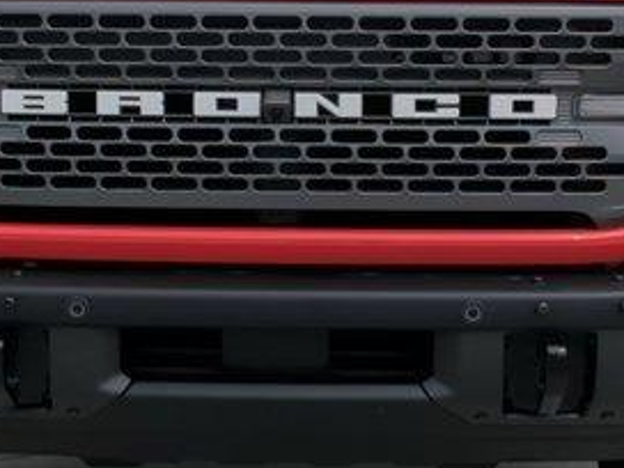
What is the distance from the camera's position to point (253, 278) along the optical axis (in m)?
2.30

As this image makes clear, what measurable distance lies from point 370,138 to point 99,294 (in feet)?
1.80

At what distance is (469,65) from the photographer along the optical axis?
89.8 inches

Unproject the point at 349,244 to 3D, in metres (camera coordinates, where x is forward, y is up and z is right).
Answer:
(2.29, -0.02, 0.07)

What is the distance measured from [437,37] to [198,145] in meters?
0.47

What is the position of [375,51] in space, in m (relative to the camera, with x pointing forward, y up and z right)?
(2.27, 0.32, 0.11)

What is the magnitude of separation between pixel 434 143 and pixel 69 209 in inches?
26.5

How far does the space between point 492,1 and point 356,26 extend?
25 cm

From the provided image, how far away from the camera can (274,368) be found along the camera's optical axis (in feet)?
7.65

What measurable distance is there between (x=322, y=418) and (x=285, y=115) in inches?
21.3

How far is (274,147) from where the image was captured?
2.29 metres

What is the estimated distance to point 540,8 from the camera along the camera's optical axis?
2271 mm

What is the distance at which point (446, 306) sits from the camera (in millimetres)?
2224

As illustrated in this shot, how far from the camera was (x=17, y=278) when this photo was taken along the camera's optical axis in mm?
2294

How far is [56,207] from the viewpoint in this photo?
234 centimetres

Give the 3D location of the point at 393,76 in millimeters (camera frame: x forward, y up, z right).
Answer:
(2287, 281, 146)

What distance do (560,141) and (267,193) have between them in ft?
1.75

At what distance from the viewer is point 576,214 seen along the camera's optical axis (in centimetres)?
234
